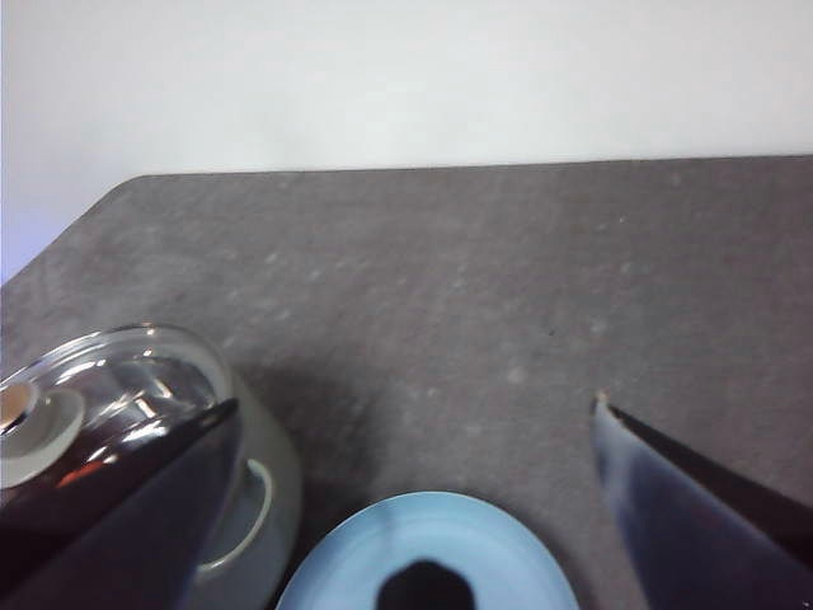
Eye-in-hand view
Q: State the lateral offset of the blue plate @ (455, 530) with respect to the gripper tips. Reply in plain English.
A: Something like 1.1 inches right.
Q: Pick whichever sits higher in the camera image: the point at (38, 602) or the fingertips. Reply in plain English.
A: In the camera image, the fingertips appear higher than the point at (38, 602).
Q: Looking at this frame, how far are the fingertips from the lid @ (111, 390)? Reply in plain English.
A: 15.5 inches, roughly.
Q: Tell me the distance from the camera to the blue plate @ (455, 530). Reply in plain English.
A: Roughly 16.0 inches from the viewpoint.
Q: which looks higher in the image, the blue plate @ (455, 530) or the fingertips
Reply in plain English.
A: In the image, the fingertips appear higher than the blue plate @ (455, 530).
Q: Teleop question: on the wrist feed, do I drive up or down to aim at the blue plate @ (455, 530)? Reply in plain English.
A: Down, as the camera sees it.
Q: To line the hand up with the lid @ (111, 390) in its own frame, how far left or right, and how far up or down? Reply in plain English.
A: The gripper should go 9.3 inches left and 6.0 inches down.
